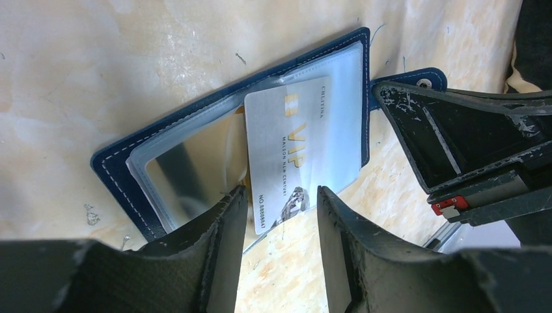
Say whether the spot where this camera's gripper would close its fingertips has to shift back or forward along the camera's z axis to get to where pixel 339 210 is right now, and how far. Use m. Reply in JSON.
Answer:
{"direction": "back", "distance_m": 0.043}

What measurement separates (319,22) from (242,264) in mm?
156

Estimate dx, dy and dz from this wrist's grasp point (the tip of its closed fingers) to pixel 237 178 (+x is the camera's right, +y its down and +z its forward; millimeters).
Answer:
(-22, -8, -3)

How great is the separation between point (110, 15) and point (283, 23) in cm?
7.4

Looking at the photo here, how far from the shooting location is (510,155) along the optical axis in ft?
0.479

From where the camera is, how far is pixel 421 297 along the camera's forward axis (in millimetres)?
43

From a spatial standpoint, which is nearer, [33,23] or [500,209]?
[33,23]

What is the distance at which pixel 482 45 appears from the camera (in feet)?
1.018

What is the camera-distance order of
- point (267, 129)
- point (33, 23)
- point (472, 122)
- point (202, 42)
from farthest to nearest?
point (472, 122) > point (267, 129) > point (202, 42) > point (33, 23)

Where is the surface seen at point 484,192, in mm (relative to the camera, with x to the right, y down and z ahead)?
(112, 20, 153)

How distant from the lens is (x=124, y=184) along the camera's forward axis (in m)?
0.115

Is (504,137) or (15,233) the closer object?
(15,233)

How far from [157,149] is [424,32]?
21.7cm

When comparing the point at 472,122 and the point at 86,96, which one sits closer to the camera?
the point at 86,96

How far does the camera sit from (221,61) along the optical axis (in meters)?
0.123

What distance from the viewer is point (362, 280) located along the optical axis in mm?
63

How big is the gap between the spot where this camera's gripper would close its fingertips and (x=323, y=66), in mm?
71

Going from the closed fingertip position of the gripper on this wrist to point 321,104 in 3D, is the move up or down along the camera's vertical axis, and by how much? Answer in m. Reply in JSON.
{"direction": "up", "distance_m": 0.049}

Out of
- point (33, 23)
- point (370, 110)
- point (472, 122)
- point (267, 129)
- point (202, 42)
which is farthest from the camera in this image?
point (370, 110)

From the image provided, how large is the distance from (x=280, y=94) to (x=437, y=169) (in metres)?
0.117

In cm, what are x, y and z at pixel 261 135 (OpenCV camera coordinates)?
(-1.0, -1.0, 13.9)

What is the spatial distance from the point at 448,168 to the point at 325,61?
0.103m

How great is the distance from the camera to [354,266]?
69 millimetres

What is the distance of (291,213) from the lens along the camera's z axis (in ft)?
0.575

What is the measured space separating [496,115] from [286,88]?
117 millimetres

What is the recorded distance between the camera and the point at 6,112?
0.085 meters

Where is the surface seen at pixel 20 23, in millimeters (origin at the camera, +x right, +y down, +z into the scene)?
(-75, -38, 80)
